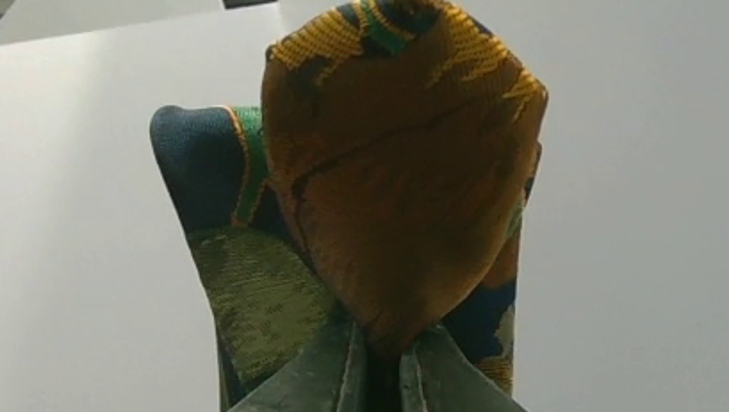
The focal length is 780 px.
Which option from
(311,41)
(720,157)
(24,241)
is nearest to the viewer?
(311,41)

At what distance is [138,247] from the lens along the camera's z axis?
2.561 ft

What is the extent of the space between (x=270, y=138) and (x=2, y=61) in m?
0.752

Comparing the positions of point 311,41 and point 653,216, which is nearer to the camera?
point 311,41

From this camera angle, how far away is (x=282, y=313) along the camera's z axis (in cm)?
13.3

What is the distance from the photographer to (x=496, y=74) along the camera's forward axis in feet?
0.327

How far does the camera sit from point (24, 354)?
710 millimetres

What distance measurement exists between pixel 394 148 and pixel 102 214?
71.7 cm

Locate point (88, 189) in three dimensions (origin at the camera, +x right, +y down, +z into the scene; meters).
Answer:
(-0.271, -0.015, 0.773)

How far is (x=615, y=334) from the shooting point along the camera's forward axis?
1.926ft

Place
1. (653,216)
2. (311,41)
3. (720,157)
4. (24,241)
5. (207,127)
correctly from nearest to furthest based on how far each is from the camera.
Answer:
(311,41) → (207,127) → (720,157) → (653,216) → (24,241)

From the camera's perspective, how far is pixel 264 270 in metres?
0.133

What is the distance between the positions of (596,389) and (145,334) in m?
0.430

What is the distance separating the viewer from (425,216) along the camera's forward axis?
10.8cm

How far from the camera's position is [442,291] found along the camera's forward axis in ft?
0.369

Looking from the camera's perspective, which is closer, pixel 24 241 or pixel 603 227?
pixel 603 227

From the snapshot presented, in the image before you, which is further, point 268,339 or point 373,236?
point 268,339

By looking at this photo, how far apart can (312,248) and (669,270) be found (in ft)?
1.620

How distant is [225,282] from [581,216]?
49.8 centimetres

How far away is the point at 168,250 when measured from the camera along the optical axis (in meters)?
0.793

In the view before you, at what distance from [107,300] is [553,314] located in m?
0.423

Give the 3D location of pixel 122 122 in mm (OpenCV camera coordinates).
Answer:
(-247, -85, 804)

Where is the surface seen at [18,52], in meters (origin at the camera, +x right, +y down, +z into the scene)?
(-0.340, -0.151, 0.777)
